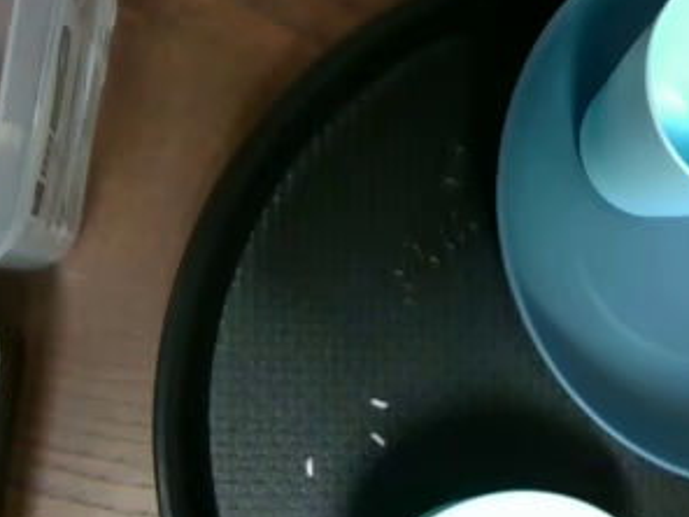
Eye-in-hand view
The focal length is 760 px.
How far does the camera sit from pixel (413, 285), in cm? 29 cm.
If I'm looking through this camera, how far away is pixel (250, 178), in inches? 11 in.
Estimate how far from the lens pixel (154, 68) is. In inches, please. 12 in.
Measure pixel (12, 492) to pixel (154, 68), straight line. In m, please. 0.16 m.
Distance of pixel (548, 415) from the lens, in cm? 29 cm.
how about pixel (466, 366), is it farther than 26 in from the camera No.
